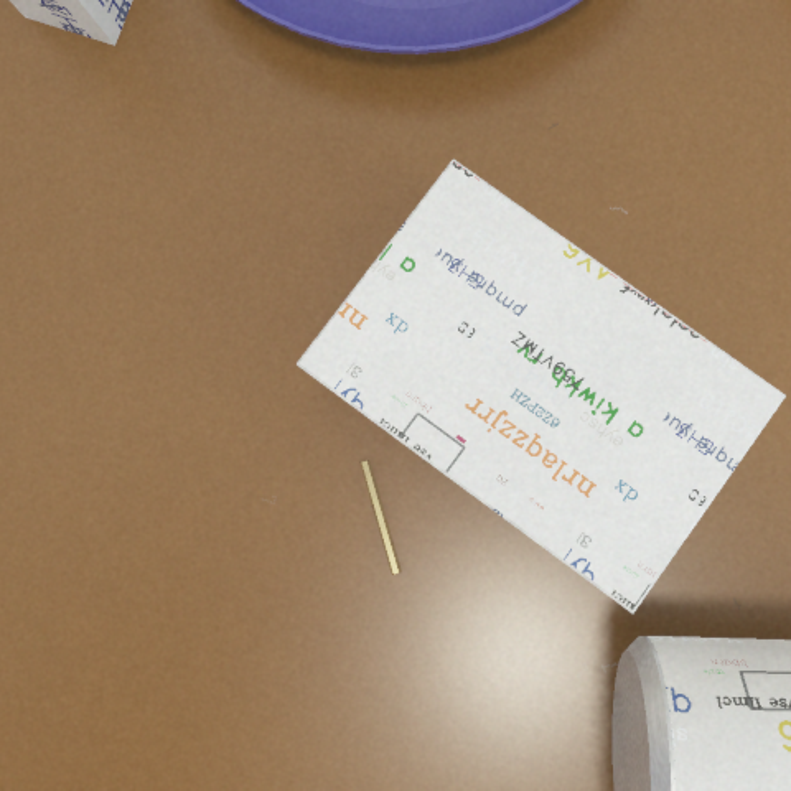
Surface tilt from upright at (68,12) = 0 deg
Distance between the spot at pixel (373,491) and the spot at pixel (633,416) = 9cm
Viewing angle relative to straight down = 8 deg
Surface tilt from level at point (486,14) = 28 deg
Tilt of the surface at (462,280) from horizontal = 0 deg
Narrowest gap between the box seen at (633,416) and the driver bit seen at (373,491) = 1cm
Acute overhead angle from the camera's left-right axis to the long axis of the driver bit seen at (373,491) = 74 deg
